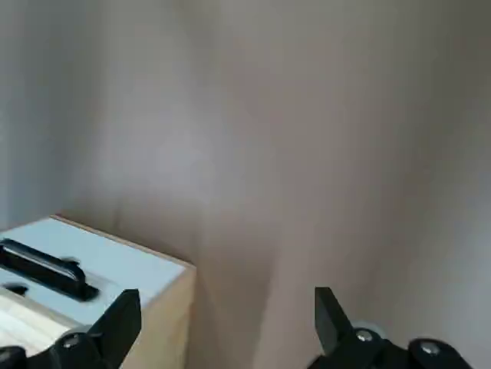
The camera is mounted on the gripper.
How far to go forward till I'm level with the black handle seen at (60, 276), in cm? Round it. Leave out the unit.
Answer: 25
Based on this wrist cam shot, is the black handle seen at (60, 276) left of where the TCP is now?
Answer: Yep
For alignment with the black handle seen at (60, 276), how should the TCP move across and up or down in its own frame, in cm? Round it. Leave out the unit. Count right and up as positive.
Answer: (-25, -10)
